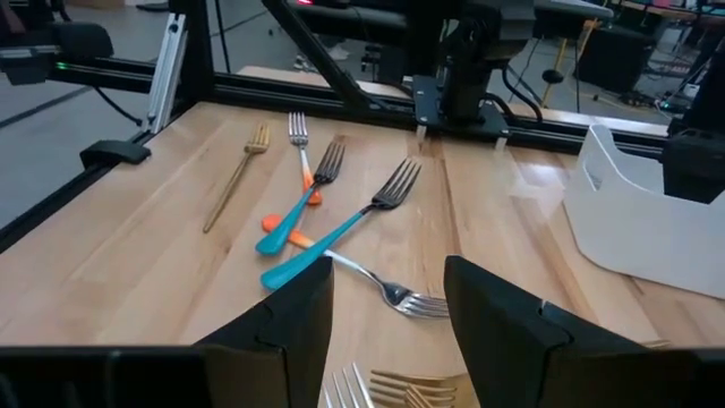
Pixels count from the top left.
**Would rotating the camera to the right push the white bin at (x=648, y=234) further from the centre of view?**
No

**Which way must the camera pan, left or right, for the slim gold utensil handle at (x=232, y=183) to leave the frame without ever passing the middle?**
Right

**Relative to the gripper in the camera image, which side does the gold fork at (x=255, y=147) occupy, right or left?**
Left

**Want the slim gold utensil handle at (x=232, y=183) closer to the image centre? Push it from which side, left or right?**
Left

